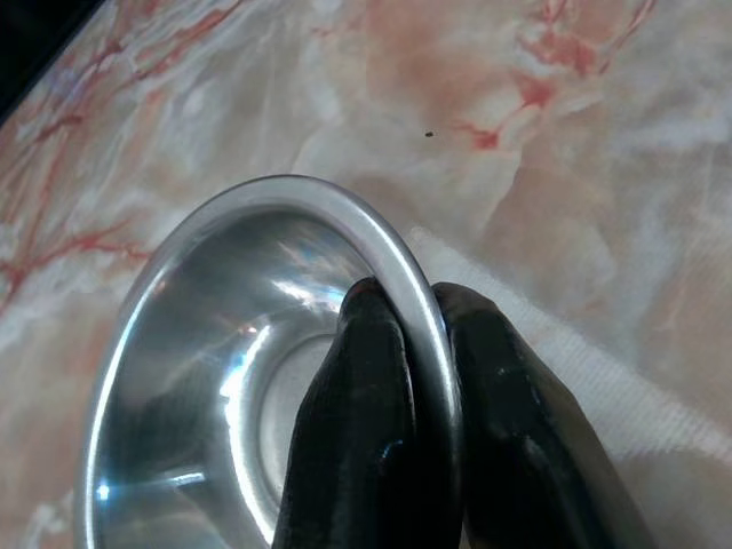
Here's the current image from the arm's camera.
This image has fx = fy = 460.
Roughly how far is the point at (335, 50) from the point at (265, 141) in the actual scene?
5.6 centimeters.

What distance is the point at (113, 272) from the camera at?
23.7 centimeters.

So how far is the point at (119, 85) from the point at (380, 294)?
37.5 centimeters.

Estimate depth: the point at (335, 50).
22.0 centimeters.

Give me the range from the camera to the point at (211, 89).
27.2 centimeters.

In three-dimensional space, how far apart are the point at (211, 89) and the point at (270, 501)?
23.2 centimeters.

